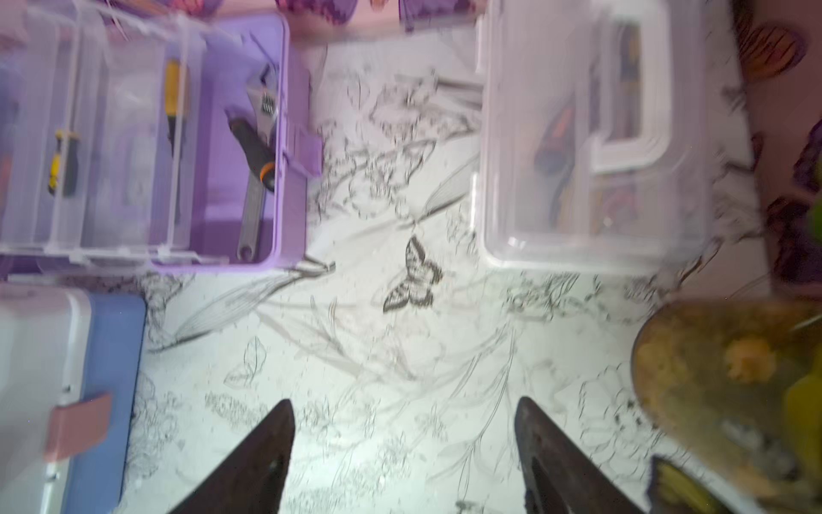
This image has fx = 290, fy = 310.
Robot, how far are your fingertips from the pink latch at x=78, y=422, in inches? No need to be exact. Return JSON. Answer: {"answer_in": 17}
